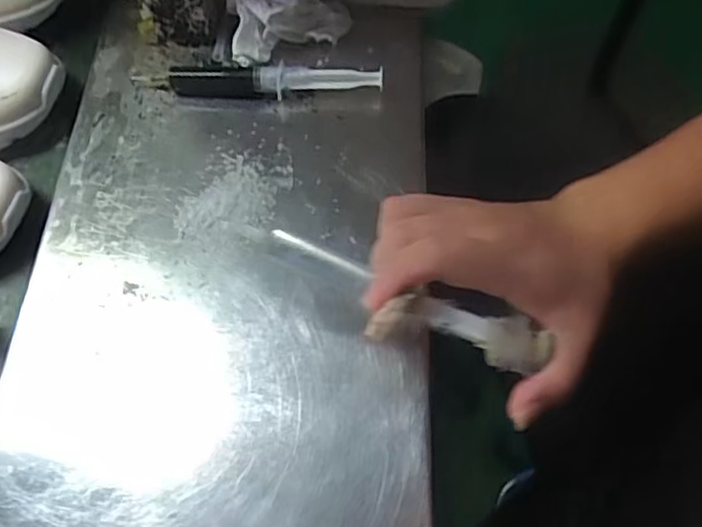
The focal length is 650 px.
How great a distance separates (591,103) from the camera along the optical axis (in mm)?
1433

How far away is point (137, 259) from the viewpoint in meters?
0.383

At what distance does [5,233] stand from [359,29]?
0.885ft

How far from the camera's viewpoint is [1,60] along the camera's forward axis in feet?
1.445

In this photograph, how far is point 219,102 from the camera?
0.436m

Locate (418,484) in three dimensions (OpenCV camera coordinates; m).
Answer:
(0.035, 0.114, 0.334)

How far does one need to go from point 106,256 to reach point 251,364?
111 mm

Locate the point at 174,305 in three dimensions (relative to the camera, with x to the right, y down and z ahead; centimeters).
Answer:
(-10.2, 2.5, 37.4)

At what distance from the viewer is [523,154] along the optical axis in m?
1.472

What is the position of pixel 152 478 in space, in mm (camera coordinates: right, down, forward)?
(-101, 110, 329)

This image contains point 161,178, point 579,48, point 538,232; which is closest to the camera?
point 538,232

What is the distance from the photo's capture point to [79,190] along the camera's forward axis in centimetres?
40.7

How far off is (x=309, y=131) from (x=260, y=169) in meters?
0.044

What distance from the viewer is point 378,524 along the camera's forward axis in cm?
32.3

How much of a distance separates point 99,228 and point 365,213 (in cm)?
16.2

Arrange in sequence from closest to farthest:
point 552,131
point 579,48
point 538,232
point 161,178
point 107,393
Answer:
point 538,232, point 107,393, point 161,178, point 579,48, point 552,131

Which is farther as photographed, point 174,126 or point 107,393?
point 174,126

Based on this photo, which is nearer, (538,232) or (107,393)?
(538,232)

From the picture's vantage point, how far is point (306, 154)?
16.48 inches

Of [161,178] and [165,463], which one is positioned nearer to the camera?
[165,463]

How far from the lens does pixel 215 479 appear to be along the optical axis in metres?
0.328

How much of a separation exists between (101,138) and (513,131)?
42.79 inches

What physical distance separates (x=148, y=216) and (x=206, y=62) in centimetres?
12.4
